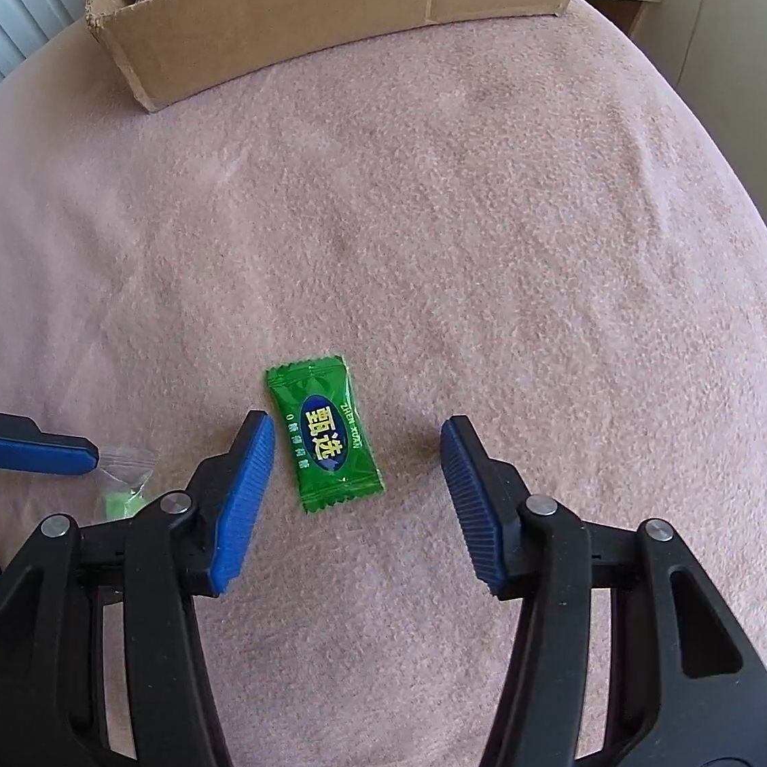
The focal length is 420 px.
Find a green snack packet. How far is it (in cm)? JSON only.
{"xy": [314, 399], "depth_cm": 12.8}
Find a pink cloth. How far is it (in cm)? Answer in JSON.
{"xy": [495, 215], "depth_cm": 14.6}
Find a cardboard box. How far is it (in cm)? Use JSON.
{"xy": [284, 6], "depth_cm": 14.0}
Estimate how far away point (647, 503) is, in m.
0.11
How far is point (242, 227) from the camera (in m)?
0.15
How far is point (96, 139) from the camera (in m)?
0.17
